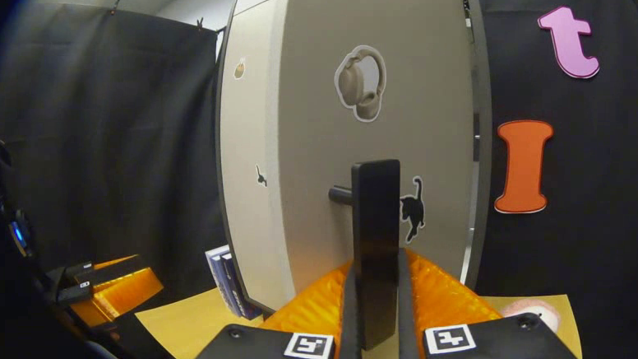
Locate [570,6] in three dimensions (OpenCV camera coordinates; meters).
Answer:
(0.608, -0.482, 0.280)

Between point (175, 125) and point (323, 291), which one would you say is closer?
point (323, 291)

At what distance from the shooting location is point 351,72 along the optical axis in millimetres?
141

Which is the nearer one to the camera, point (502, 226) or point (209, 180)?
point (502, 226)

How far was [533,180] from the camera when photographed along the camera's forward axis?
1.523ft

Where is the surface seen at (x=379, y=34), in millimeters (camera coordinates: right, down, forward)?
(35, -106, 145)

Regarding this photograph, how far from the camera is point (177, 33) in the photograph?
39.89 inches

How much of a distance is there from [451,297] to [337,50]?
0.506 ft

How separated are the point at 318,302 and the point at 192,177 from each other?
4.213 ft

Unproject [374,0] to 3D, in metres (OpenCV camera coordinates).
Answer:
(0.031, -0.137, 0.138)

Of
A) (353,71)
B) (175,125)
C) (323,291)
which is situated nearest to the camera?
(323,291)

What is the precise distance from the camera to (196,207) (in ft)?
4.061

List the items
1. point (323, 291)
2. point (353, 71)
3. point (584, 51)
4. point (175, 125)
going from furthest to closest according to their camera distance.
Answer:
point (175, 125) > point (584, 51) > point (353, 71) > point (323, 291)

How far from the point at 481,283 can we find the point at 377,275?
0.731m

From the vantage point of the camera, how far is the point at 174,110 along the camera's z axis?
1105 millimetres

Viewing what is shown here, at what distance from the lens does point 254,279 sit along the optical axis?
533 mm

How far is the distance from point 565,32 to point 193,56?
5.000ft

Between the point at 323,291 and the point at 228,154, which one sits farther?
the point at 228,154

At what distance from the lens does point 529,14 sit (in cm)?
36.7

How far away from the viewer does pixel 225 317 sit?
630mm

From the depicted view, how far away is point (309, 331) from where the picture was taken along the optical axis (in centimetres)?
8.1

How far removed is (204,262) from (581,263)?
154.5cm

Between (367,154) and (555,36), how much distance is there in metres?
0.651
